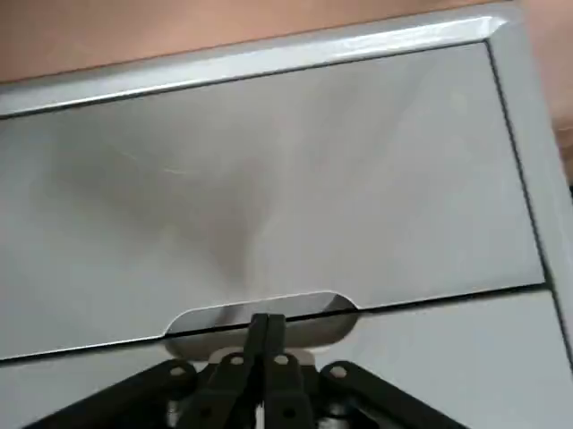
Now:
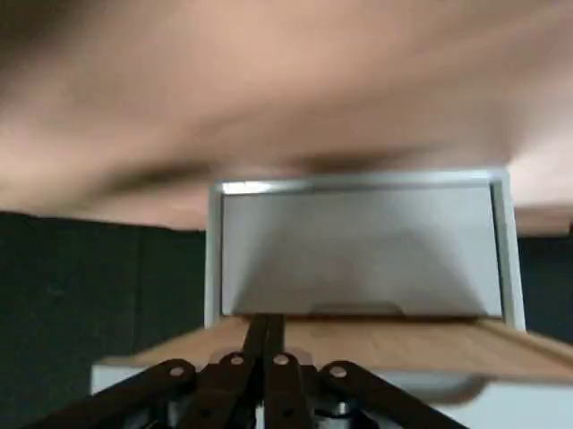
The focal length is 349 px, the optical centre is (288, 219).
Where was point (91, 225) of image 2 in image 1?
out of view
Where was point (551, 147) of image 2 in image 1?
out of view
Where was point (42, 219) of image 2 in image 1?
out of view
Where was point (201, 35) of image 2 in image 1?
out of view
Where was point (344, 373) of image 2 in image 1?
on the gripper
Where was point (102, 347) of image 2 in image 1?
out of view
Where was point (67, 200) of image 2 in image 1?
out of view
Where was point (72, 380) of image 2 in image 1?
out of view
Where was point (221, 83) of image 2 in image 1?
out of view
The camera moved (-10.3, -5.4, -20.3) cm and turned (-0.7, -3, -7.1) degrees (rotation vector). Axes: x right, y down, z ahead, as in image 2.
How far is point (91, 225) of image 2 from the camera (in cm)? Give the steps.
Match in image 1: out of view, so can't triangulate
Estimated depth: about 80.4 cm
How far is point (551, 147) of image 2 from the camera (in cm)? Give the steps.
Match in image 1: out of view, so can't triangulate
Estimated depth: about 31.8 cm
